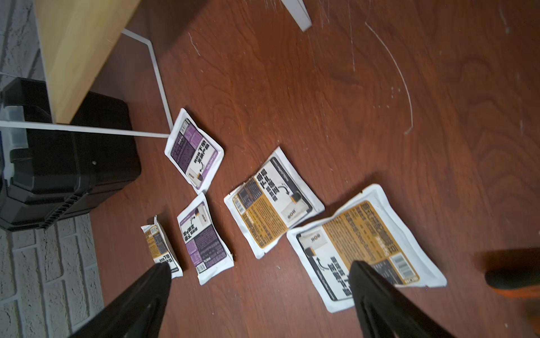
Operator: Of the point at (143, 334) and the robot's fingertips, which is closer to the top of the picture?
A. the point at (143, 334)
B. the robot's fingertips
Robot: B.
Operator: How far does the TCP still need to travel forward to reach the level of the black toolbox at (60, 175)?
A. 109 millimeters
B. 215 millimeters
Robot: B.
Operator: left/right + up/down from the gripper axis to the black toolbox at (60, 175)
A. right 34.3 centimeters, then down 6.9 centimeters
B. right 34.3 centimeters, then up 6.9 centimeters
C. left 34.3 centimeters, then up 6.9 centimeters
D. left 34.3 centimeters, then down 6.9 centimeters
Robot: D.
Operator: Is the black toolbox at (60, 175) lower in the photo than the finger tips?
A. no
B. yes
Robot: A.
